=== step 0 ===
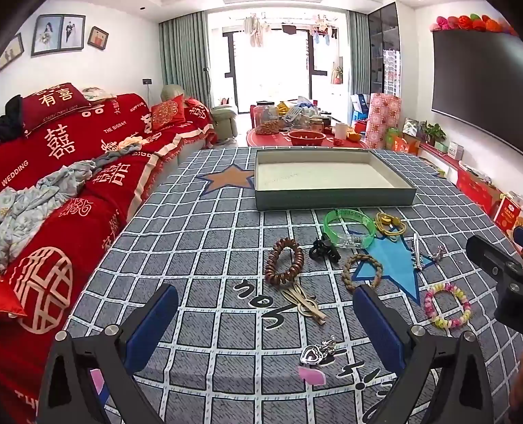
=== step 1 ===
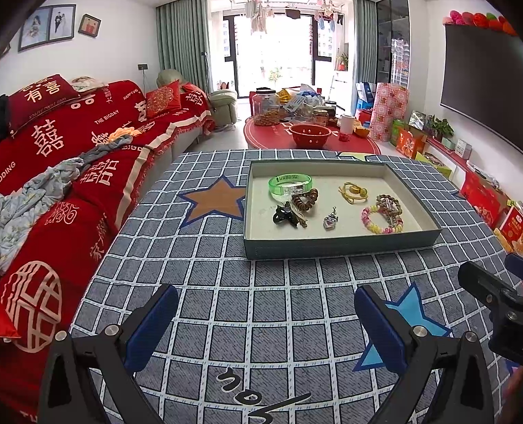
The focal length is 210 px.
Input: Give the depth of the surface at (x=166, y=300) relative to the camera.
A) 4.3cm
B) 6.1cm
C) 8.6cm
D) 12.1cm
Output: C) 8.6cm
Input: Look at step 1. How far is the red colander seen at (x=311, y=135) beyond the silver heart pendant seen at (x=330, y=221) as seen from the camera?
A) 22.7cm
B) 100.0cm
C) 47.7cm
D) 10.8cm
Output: C) 47.7cm
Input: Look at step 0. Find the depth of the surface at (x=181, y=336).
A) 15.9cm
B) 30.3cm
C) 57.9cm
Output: A) 15.9cm
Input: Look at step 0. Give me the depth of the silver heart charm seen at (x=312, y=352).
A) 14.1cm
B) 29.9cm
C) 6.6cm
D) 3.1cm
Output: A) 14.1cm
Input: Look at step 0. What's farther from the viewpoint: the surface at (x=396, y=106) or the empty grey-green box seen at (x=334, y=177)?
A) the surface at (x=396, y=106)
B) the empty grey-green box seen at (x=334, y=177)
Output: A) the surface at (x=396, y=106)
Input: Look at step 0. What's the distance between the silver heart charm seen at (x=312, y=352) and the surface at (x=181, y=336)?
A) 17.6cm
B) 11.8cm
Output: B) 11.8cm
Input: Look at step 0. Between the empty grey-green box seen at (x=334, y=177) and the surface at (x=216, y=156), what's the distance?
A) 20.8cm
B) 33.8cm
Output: B) 33.8cm
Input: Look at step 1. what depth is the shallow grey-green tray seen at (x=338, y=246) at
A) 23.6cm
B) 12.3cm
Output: A) 23.6cm
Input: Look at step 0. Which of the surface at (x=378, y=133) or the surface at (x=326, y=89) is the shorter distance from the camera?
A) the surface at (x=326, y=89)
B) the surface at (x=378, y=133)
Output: B) the surface at (x=378, y=133)
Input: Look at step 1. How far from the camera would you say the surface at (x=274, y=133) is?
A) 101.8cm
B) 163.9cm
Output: A) 101.8cm
